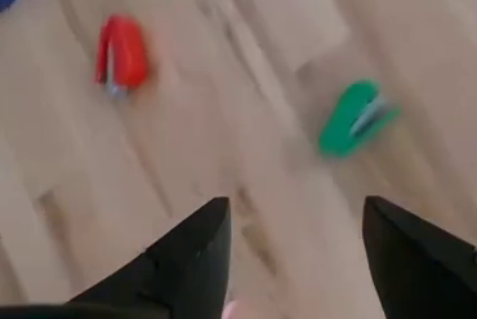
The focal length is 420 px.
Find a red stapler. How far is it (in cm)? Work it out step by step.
Position in the image: (121, 54)
Edge pixels: (122, 16), (122, 92)
Size in the image = 92 - 16 = 76 px
Actual size: about 4.2 cm
Depth = focal length * actual size / size in the image = 420 * 4.2 / 76 = 23.2 cm
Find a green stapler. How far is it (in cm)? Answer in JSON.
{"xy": [355, 119], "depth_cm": 19.0}
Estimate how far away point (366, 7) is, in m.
0.205
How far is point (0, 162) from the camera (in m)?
0.284
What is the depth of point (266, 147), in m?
0.223
